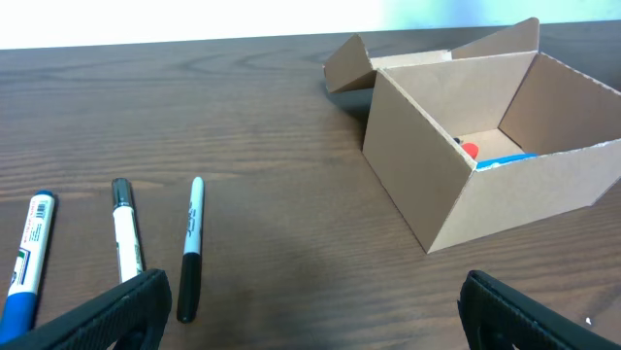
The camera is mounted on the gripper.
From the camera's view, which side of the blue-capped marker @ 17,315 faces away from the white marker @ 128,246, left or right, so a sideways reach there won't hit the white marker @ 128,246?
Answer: Left.
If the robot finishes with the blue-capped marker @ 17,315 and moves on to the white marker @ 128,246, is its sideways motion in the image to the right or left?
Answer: Right.
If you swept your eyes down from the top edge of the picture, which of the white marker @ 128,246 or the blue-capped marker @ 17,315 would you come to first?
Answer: The white marker.
